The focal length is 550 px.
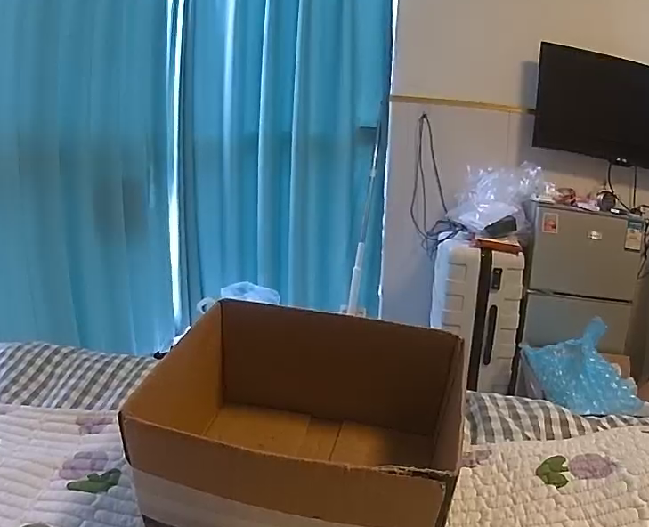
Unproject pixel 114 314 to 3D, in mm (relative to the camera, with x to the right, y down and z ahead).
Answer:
(-776, 158, 1929)

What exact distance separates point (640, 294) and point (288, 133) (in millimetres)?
1542

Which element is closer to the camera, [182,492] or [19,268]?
[182,492]

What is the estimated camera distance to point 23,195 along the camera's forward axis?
4.667ft

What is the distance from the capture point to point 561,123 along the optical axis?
1.927 metres

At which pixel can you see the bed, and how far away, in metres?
[637,518], 0.338 metres

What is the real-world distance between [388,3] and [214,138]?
0.925 metres

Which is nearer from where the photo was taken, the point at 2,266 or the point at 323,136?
the point at 2,266

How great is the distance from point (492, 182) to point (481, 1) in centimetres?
79.7

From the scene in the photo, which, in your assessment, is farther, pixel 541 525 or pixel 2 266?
pixel 2 266

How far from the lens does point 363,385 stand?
1.580 feet

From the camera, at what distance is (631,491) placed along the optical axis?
36.2 cm

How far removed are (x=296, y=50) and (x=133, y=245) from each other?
1013 millimetres

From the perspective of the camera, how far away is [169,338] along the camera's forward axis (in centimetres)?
234.4

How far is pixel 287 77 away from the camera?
2226 mm

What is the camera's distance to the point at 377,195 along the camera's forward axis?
2.274 meters

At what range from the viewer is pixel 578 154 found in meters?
1.966

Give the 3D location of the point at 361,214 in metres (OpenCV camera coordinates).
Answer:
(0.150, -0.206, 2.308)
